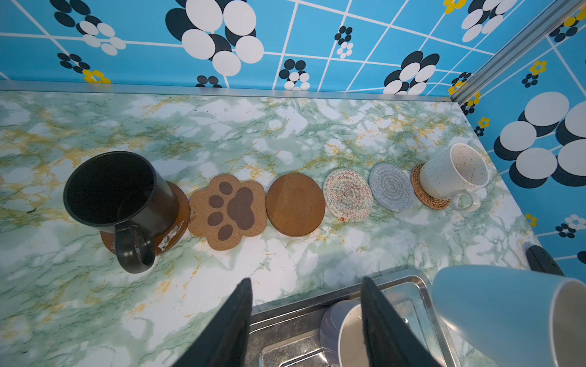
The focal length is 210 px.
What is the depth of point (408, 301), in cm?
35.9
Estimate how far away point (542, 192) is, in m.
0.529
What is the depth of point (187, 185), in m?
0.346
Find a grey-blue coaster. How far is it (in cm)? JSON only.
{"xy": [391, 187], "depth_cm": 44.5}
